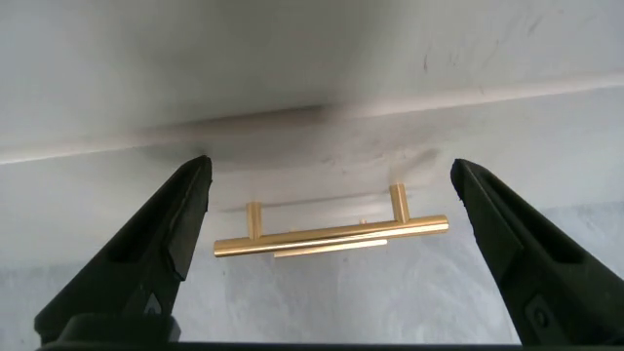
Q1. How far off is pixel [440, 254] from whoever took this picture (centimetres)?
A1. Roughly 62.2 cm from the viewpoint.

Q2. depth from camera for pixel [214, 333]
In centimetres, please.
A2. 63.4 cm.

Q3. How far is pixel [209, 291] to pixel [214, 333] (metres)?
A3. Just about 0.083 m.

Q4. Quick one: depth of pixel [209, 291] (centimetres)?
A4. Roughly 65.8 cm from the viewpoint.

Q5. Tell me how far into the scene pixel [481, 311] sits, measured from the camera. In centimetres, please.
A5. It's about 59.0 cm away.

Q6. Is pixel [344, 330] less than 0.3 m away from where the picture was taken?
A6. no

